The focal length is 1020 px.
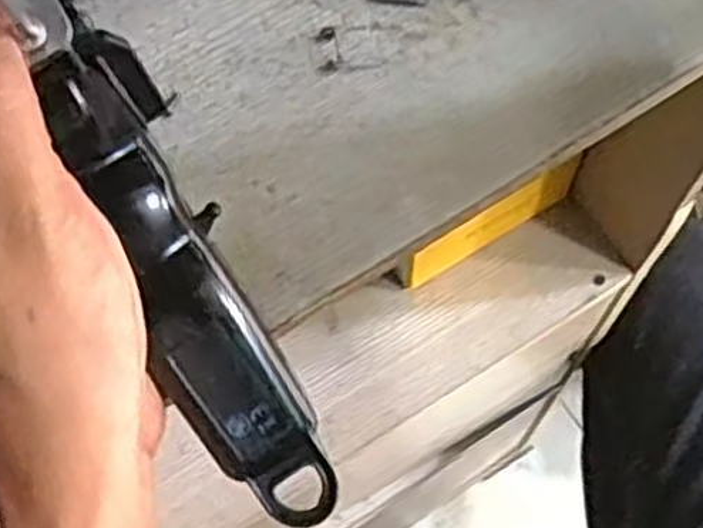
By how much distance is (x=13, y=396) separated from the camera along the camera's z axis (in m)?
0.258

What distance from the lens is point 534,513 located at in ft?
3.904

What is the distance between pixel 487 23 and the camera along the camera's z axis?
361 mm

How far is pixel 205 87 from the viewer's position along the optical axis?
1.173 feet

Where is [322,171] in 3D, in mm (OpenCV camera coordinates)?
(-10, -31, 346)

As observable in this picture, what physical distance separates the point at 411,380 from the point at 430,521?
64.2 centimetres

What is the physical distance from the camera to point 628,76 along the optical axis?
350 millimetres

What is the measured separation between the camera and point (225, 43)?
36.4 cm

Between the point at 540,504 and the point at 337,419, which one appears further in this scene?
the point at 540,504

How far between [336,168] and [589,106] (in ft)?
0.289

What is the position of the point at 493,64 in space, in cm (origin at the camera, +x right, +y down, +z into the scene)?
(4.9, -6.8, 35.6)

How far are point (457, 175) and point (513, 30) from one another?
2.26 inches

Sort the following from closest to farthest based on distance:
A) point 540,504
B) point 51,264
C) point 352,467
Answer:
point 51,264 → point 352,467 → point 540,504

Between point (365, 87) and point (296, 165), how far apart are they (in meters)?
0.037

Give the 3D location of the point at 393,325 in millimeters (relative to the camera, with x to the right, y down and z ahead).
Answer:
(25, 37, 611)

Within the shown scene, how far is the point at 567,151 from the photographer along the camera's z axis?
1.128 ft

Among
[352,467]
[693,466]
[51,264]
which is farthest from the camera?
[352,467]

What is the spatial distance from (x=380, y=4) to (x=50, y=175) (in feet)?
0.508

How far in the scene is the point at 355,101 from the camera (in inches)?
13.88

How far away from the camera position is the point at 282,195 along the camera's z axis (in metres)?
0.343

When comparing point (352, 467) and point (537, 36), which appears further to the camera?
point (352, 467)

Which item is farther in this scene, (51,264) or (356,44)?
(356,44)

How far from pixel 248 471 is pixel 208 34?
15.7cm
